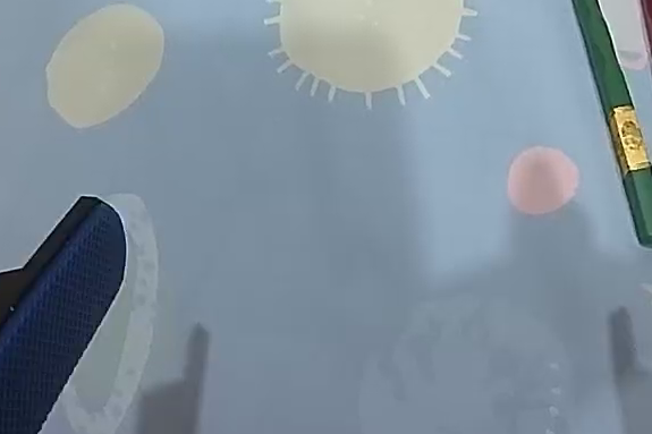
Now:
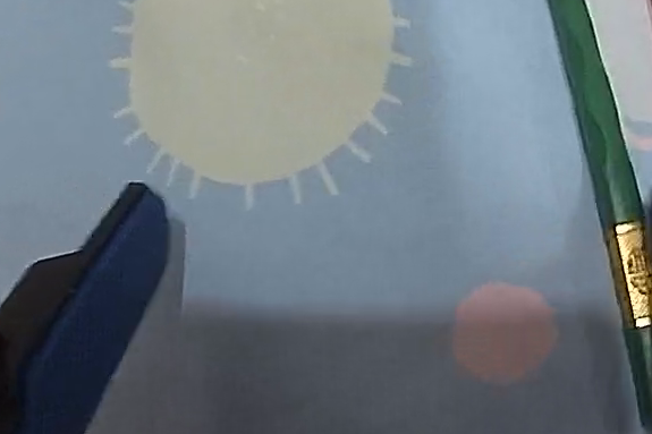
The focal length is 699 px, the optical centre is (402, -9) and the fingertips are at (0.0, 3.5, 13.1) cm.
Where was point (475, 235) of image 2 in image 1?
[520, 121]
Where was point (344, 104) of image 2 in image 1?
[432, 41]
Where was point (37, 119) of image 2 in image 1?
[209, 59]
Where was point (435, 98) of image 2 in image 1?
[492, 38]
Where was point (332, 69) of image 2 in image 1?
[424, 20]
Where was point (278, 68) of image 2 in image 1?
[387, 20]
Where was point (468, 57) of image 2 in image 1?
[513, 13]
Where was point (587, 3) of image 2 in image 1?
out of view
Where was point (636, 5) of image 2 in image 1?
out of view
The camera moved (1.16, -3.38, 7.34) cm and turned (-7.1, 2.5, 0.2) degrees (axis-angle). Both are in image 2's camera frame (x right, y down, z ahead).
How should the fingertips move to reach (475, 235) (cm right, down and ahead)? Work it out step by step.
Same point in image 1: (520, 121)
Lens distortion: small
Corrected for the turn = (520, 121) rotated by (7.1, -2.5, -0.2) degrees = (488, 32)
Disparity in y = 32 - 235 = -203 px
Pixels from centre = 32 - (-9) = 41 px
Depth = (focal length * move down - pixels from centre * move ahead) / disparity = (699 * (-3.38) - 41 * 7.34) / (-203) = (-2362.62 - 300.94) / (-203) = -2663.56 / (-203) = 13.1 cm
Right of the camera ≈ 1.4 cm
Down from the camera ≈ 4.8 cm
Offset = (right, down, depth) - fingertips = (1.4, 4.8, 13.1) - (0.0, 3.5, 13.1) = (1.4, 1.3, 0.0) cm
Would the fingertips close on that exact spot? maybe
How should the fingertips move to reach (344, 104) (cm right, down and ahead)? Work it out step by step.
Same point in image 1: (432, 41)
Lens distortion: small
Corrected for the turn = (432, 41) rotated by (7.1, -2.5, -0.2) degrees = (401, -46)
Disparity in y = -46 - 104 = -150 px
Pixels from centre = -46 - (-9) = -37 px
Depth = (focal length * move down - pixels from centre * move ahead) / disparity = (699 * (-3.38) - (-37) * 7.34) / (-150) = (-2362.62 - (-271.58)) / (-150) = -2091.04 / (-150) = 13.9 cm
Right of the camera = (x - centre x) * depth / focal length = (344 - 402) * 13.9 / 699 = -1.2 cm
Down from the camera = (y - centre y) * depth / focal length = (104 - (-9)) * 13.9 / 699 = 2.2 cm
Offset = (right, down, depth) - fingertips = (-1.2, 2.2, 13.9) - (0.0, 3.5, 13.1) = (-1.2, -1.3, 0.8) cm
Would the fingertips close on that exact spot? maybe
